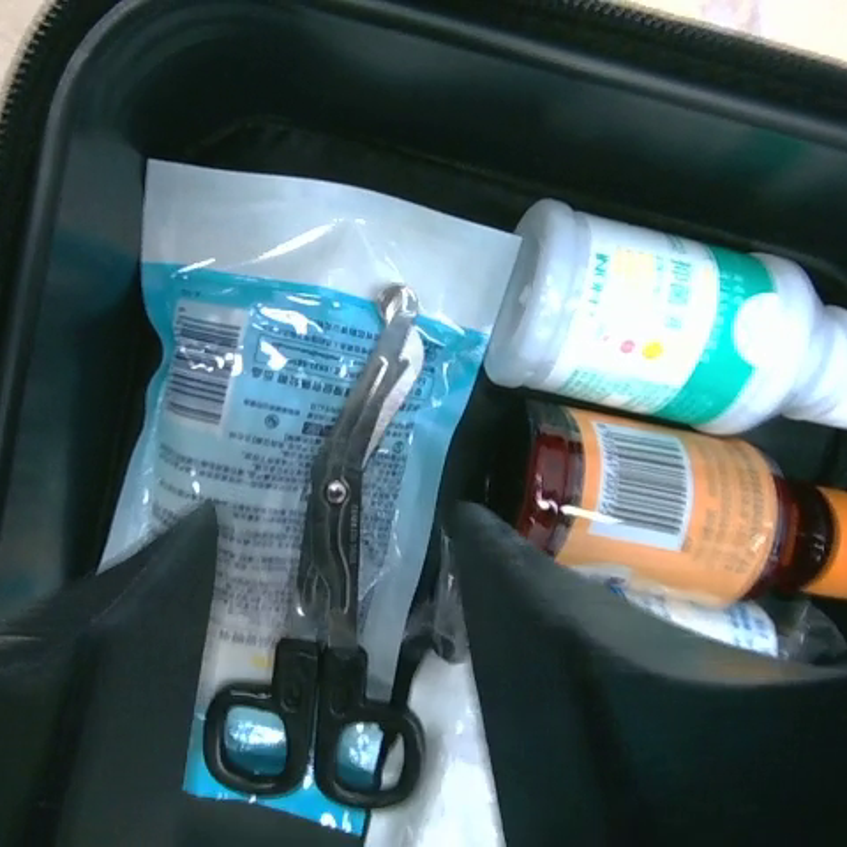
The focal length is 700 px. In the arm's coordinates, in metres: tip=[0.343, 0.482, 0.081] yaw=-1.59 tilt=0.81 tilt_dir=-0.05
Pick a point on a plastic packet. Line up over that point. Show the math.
Plastic packet: at (263, 269)
Spot straight below the gripper: (333, 495)
Error right in the picture: about -0.017 m
Error up in the picture: about 0.058 m
Picture right, in the arm's axes = (cos(yaw), sin(yaw)) = (cos(-1.59), sin(-1.59)) = (-0.019, -1.000)
Picture up, in the arm's axes = (-sin(yaw), cos(yaw)) = (1.000, -0.019)
Move = error right * picture right + error up * picture up = -0.017 * (-0.019, -1.000) + 0.058 * (1.000, -0.019) = (0.058, 0.016) m
Goal = tip + move = (0.343, 0.482) + (0.058, 0.016) = (0.401, 0.498) m
Length of the move = sqrt(0.058^2 + 0.016^2) = 0.060 m
Lined up already (within 0.02 m)? 0.060 >= 0.02, so no
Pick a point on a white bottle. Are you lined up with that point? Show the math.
White bottle: at (632, 318)
Spot straight below the gripper: (333, 495)
Error right in the picture: about 0.066 m
Error up in the picture: about 0.042 m
Picture right, in the arm's axes = (cos(yaw), sin(yaw)) = (cos(-1.59), sin(-1.59)) = (-0.019, -1.000)
Picture up, in the arm's axes = (-sin(yaw), cos(yaw)) = (1.000, -0.019)
Move = error right * picture right + error up * picture up = 0.066 * (-0.019, -1.000) + 0.042 * (1.000, -0.019) = (0.041, -0.067) m
Goal = tip + move = (0.343, 0.482) + (0.041, -0.067) = (0.384, 0.415) m
Length of the move = sqrt(0.041^2 + (-0.067)^2) = 0.079 m
Lined up (within 0.02 m)? 0.079 >= 0.02, so no
